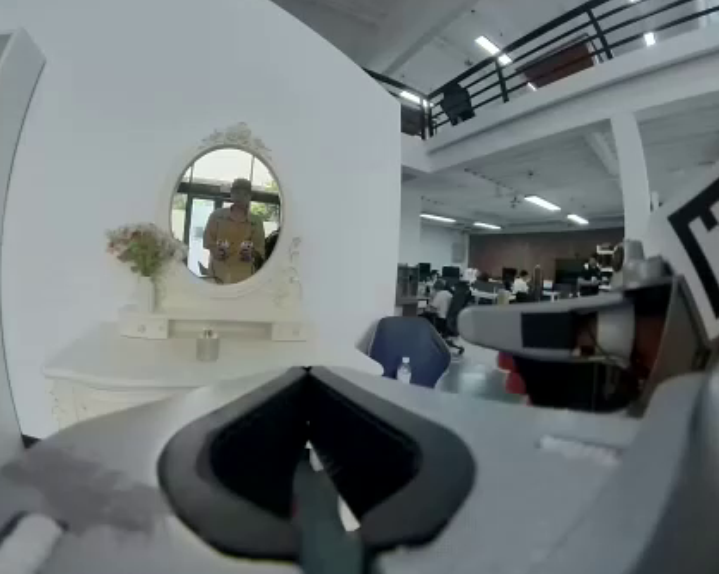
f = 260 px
the point at <284, 140> z-depth ... 37.3 inches
the point at <420, 363> distance from lens ... 50.6 inches
the point at <150, 348> z distance from camera ... 26.2 inches
farther from lens, the point at <343, 183> or the point at <160, 291> ... the point at <343, 183>
